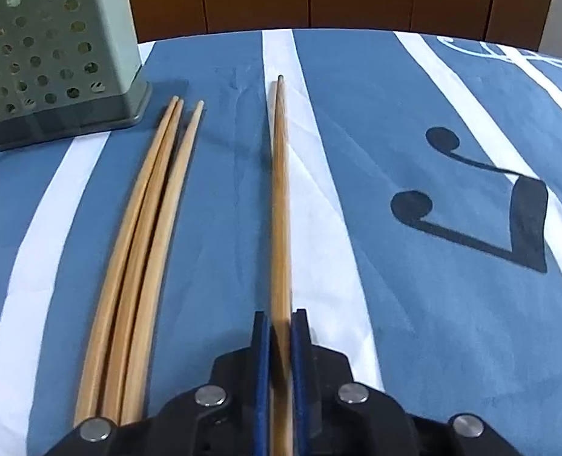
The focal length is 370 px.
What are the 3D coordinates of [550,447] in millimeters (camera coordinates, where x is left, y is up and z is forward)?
(-98, -79, 90)

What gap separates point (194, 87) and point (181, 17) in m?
1.129

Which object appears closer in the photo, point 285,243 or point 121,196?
point 285,243

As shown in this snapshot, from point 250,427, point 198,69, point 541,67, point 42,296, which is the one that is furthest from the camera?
point 541,67

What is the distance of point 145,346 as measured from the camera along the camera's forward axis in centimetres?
12.0

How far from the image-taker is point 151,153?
187mm

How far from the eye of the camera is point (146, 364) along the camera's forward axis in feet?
0.385

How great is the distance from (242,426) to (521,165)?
8.25 inches

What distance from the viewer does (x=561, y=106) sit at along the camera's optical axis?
248 millimetres

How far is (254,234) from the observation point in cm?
15.7

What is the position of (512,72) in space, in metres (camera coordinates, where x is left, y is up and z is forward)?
(-0.220, 0.149, 0.283)

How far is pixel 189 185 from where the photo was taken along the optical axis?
178 mm

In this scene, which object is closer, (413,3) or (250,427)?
(250,427)

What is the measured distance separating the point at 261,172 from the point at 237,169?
0.013 m

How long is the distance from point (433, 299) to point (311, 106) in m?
0.142

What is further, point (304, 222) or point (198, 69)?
point (198, 69)

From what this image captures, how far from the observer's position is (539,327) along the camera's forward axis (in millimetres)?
122

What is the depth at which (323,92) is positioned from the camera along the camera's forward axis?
0.235 m

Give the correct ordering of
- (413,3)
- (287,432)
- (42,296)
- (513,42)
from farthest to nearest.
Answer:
(513,42)
(413,3)
(42,296)
(287,432)

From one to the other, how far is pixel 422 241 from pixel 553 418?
0.310 ft

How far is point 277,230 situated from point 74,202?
109mm

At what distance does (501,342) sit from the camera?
12.0 cm

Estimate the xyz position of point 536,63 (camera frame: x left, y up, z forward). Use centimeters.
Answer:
(-28.2, 18.3, 31.0)
